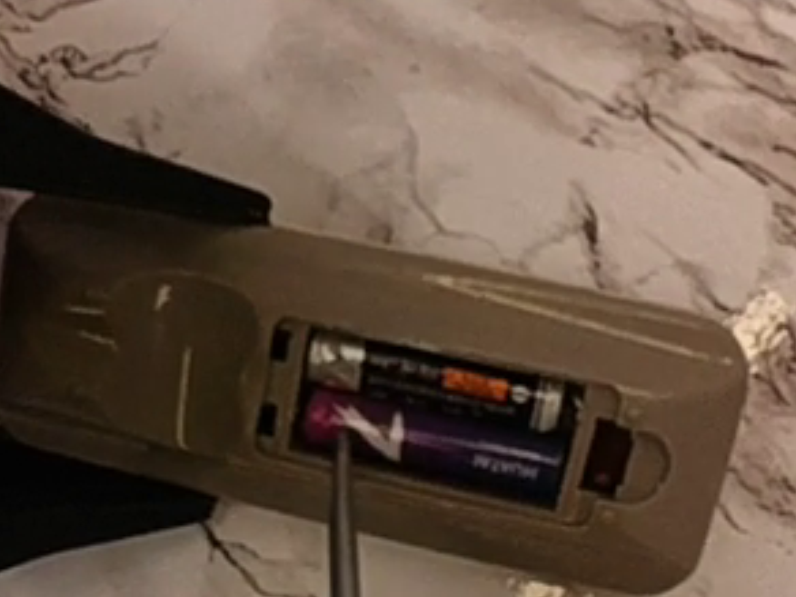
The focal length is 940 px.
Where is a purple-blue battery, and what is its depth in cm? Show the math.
Location: (486, 459)
Endpoints: (301, 418), (562, 474)
Apparent size = sqrt((562 - 301)^2 + (474 - 418)^2) = 267 px
True size: about 4.4 cm
Depth = focal length * true size / apparent size = 940 * 4.4 / 267 = 15.5 cm
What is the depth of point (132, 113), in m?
0.208
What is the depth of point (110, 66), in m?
0.214
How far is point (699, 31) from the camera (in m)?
0.193
